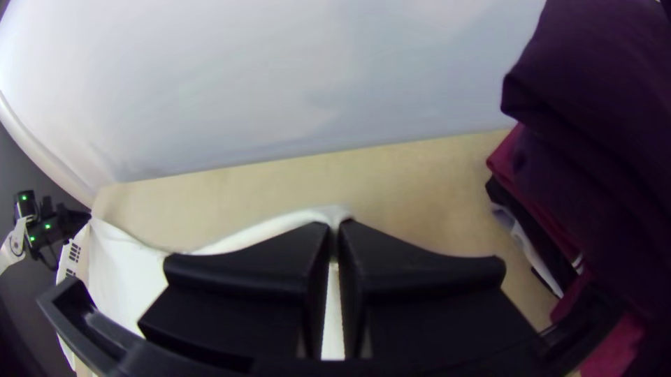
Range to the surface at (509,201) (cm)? 10.9 centimetres
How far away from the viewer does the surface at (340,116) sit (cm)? 28.3 centimetres
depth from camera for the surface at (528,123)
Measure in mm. 62 millimetres
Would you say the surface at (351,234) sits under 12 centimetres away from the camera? yes
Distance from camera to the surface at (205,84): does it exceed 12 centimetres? yes
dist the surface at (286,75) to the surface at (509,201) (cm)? 23.2 centimetres
